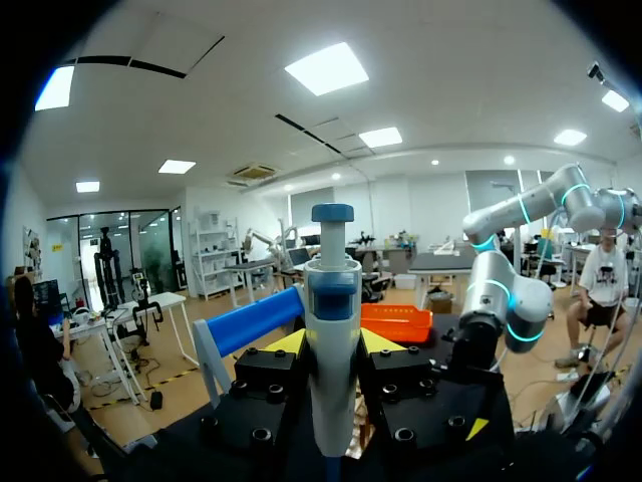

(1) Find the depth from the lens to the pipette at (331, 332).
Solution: I'd say 0.08 m.
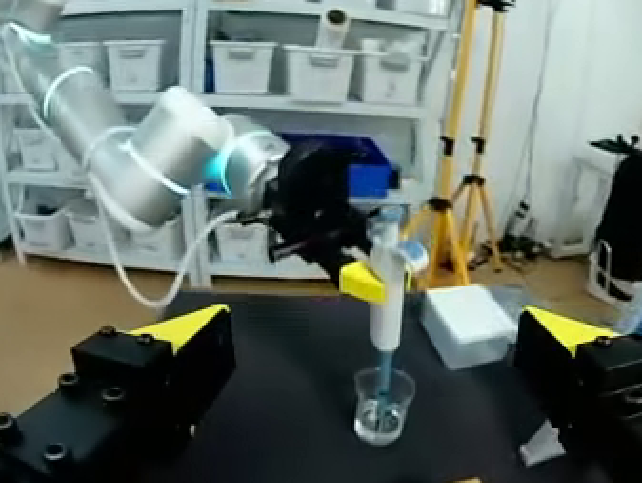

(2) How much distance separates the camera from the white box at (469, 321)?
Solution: 0.56 m or so.
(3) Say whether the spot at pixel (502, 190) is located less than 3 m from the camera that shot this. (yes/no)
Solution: Yes.
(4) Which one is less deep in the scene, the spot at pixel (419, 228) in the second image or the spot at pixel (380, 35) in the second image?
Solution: The closer one is the spot at pixel (380, 35) in the second image.
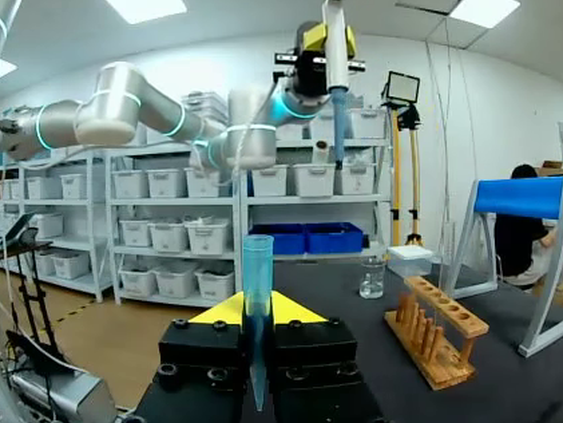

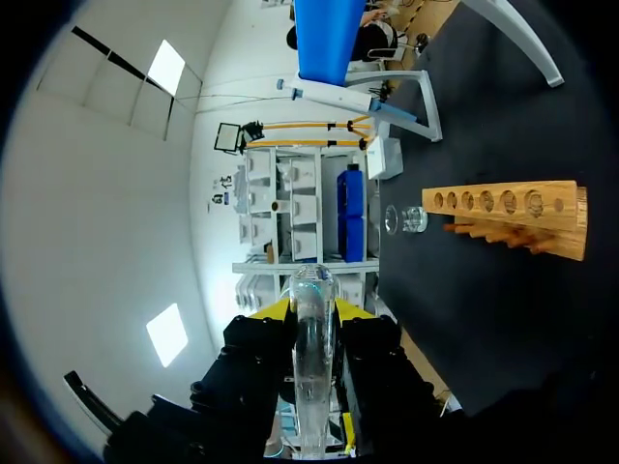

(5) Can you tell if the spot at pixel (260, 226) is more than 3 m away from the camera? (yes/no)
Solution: No.
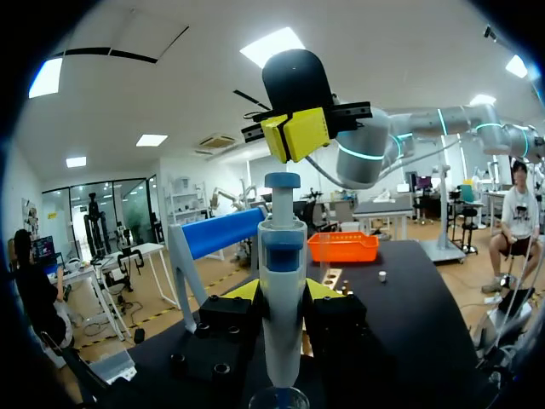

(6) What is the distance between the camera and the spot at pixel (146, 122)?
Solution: The camera is 2.16 m from the spot at pixel (146, 122).
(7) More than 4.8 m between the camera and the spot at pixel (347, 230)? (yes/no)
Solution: No.
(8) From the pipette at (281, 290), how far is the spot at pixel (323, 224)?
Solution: 2.86 m or so.
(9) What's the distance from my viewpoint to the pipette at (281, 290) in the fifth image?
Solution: About 0.09 m.
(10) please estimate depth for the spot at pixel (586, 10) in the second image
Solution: Depth: 1.95 m.
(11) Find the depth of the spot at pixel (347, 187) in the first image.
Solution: Its depth is about 5.73 m.
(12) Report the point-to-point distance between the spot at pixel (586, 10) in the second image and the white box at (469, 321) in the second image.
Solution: About 2.66 m.
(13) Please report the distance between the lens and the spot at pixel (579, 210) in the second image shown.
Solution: The depth is 2.53 m.
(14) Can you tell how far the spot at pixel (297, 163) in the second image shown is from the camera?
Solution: Roughly 0.36 m.
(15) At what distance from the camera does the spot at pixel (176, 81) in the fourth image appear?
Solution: About 1.59 m from the camera.
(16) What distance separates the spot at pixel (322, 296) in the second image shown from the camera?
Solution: 0.73 m or so.
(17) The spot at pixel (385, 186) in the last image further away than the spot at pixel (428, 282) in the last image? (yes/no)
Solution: Yes.
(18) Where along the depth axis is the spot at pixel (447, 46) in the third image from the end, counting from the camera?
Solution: Maybe 2.44 m.
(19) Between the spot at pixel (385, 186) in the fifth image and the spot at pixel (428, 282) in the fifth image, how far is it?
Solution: Somewhere around 5.05 m.
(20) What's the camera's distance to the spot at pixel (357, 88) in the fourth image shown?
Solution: Its depth is about 2.19 m.
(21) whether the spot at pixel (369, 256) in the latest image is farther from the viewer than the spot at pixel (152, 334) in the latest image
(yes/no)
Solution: No.
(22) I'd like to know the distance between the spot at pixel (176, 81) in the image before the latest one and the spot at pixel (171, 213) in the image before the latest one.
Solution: About 1.66 m.
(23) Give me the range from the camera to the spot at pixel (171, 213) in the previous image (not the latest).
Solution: It's about 1.99 m away.
